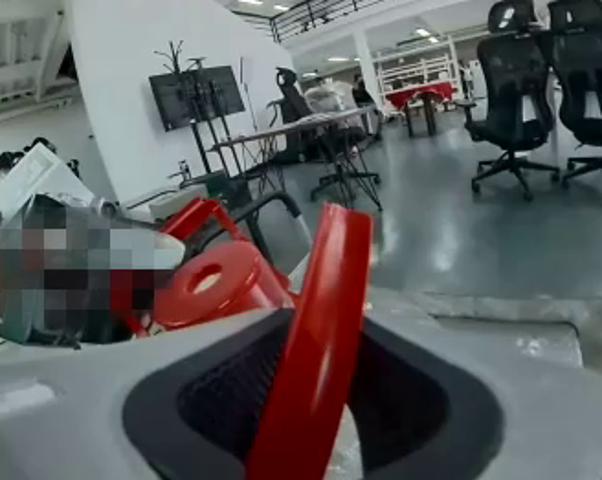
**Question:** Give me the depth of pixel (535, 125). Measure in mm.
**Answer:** 1222 mm

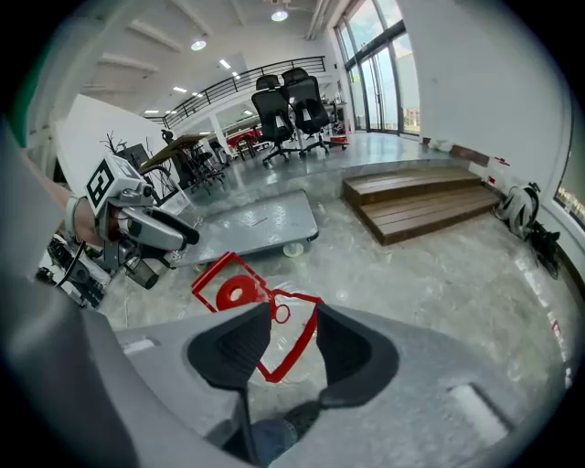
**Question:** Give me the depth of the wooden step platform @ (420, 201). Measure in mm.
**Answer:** 834 mm

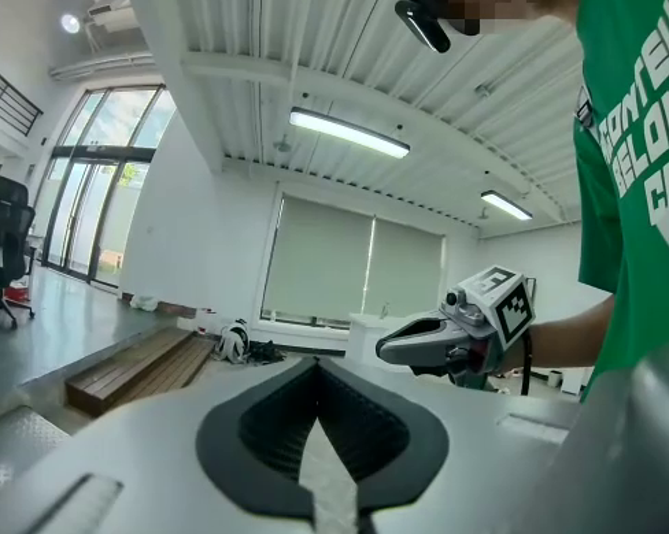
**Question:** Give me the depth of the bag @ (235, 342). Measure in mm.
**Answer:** 2250 mm

